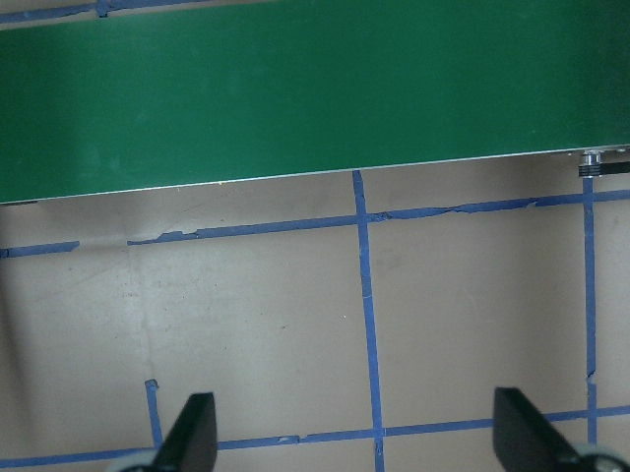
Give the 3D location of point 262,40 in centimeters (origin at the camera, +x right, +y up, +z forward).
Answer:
(-4.9, 16.9, 39.4)

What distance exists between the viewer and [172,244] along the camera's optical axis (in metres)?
0.487

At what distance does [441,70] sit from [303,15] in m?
0.128

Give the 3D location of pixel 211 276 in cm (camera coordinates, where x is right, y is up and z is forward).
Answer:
(-11.6, -4.5, 49.1)

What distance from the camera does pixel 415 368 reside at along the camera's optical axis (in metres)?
0.503

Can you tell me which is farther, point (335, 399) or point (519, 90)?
point (335, 399)

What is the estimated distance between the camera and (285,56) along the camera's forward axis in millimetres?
396

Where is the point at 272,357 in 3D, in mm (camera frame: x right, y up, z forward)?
(-52, -135, 502)

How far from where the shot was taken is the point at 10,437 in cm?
51.4

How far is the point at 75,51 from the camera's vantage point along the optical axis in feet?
1.308

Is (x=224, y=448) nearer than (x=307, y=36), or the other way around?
(x=307, y=36)

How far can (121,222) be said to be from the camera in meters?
0.485

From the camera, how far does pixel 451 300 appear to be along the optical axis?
0.493 meters

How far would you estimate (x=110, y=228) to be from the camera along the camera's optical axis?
485 mm

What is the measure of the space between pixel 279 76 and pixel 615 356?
0.465m

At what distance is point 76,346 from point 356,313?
1.020ft

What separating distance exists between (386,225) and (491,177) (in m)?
0.121

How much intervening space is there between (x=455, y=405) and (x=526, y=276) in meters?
0.163

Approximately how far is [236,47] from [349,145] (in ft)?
0.425

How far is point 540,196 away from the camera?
0.480 metres

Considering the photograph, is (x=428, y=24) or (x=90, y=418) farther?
(x=90, y=418)
